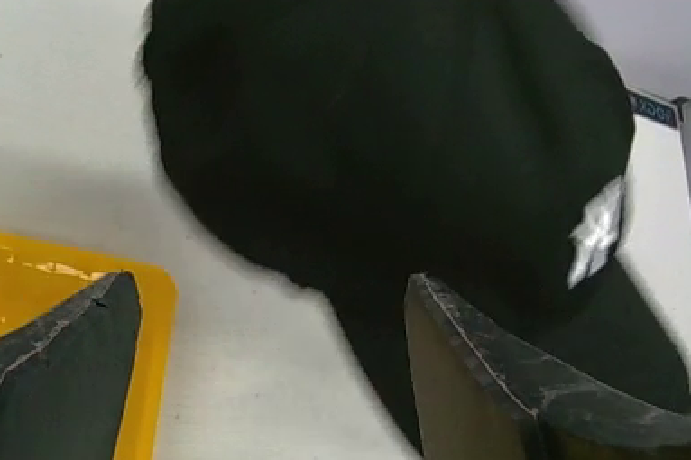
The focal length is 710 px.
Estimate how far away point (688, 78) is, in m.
0.942
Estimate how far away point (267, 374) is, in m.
0.570
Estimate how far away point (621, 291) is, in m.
0.291
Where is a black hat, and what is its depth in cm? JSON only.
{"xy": [383, 105], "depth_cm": 22.1}
